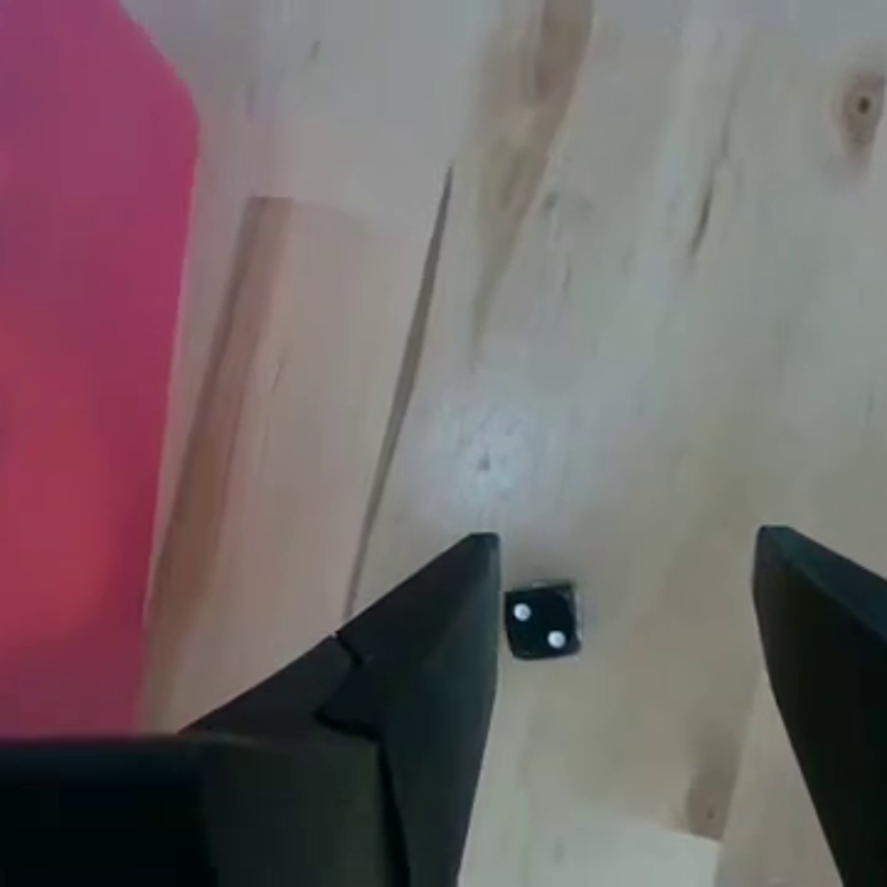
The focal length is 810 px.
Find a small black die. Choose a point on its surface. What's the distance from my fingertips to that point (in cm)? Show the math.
Where the fingertips would meet: at (643, 578), depth ≈ 10.9 cm
Small black die: at (543, 624), depth ≈ 15.5 cm
Forward = object depth - fingertip depth = 15.5 - 10.9 = 4.6 cm
Right of the fingertips ≈ -1.5 cm
Down from the fingertips ≈ 1.7 cm
Straight-line distance = sqrt(forward^2 + right^2 + down^2) = sqrt(4.6^2 + (-1.5)^2 + 1.7^2) = 5.1 cm
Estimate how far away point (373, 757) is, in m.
0.057
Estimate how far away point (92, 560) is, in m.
0.152
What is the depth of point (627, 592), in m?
0.167
